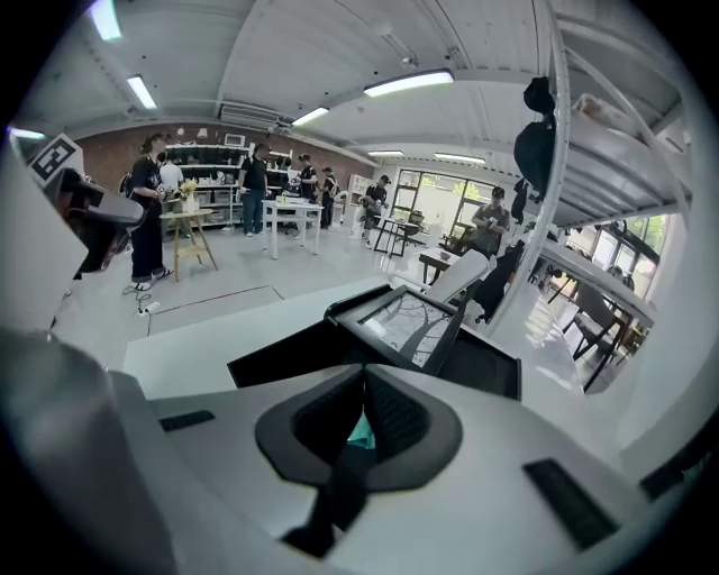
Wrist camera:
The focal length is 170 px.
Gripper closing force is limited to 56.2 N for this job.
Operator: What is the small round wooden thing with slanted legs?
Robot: A table or stool.
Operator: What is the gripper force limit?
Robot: 56.2 N
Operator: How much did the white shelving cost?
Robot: Can't tell from the photo.
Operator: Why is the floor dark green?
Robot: It isn't; the floor is white.
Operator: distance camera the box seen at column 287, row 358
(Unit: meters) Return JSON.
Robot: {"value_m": 0.18}
